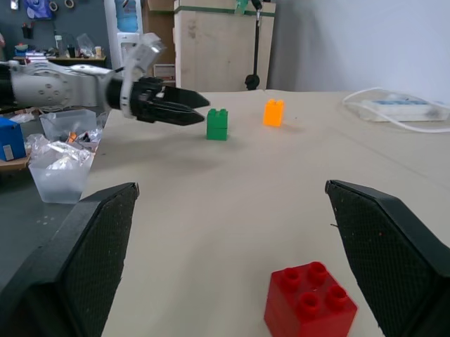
Q1. What is the real-world size of the orange-yellow cube at (x=274, y=111) at its longest? Answer in cm.
A1. 4.4

Q2. 8 centimetres wide hole, the orange-yellow cube at (x=274, y=111) pass or not
A2. Yes

